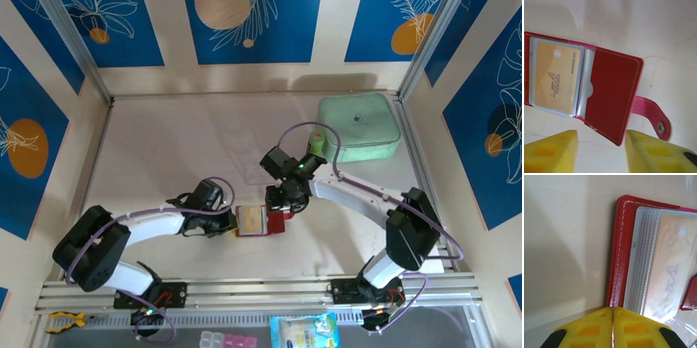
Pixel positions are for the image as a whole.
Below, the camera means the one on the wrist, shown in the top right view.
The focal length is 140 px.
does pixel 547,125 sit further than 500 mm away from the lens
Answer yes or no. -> No
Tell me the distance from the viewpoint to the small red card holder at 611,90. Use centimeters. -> About 16.2 cm
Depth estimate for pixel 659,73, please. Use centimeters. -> About 16.8 cm
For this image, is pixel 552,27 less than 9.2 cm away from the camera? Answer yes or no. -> No
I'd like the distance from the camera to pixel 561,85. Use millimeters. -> About 176 mm
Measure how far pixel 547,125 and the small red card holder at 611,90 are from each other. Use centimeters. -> About 12.4 cm
